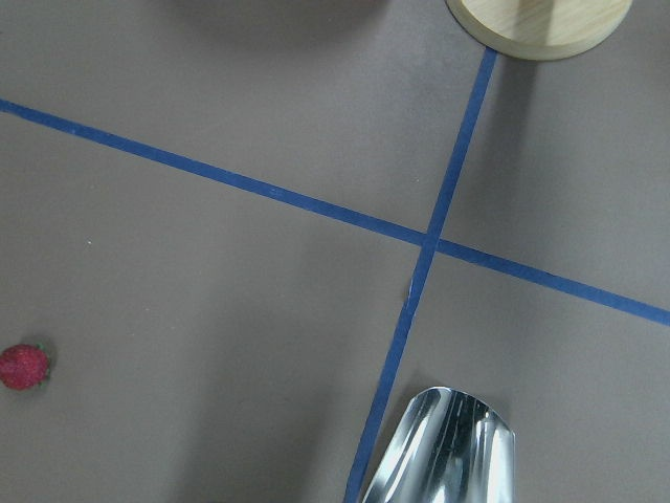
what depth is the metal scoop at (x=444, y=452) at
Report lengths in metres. Around 0.314 metres
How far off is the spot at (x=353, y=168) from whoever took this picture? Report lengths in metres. Around 0.363 metres
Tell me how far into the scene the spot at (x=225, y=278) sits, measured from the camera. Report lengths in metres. Around 0.354 metres
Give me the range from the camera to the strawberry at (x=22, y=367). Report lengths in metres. Around 0.328 metres
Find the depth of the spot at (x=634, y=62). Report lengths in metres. Around 0.367 metres
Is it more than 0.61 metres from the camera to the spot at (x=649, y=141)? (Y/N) N
